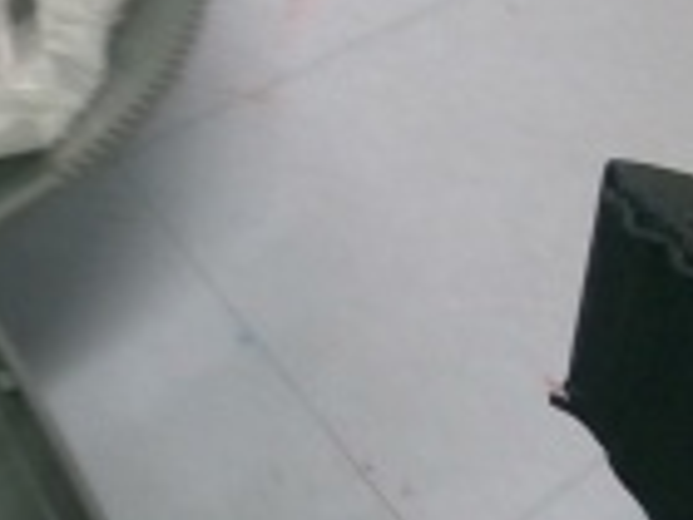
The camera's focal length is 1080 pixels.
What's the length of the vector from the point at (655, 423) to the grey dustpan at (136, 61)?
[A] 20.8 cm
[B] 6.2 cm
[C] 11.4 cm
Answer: [C] 11.4 cm
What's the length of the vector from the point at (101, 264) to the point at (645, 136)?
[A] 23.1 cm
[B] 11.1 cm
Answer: [B] 11.1 cm
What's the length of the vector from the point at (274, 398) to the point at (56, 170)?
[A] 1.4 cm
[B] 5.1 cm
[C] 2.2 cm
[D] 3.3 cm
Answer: [B] 5.1 cm
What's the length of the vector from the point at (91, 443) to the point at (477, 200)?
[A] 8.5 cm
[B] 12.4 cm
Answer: [A] 8.5 cm
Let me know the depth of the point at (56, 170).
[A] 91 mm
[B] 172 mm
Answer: [B] 172 mm
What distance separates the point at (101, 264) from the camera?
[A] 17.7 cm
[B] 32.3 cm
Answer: [A] 17.7 cm
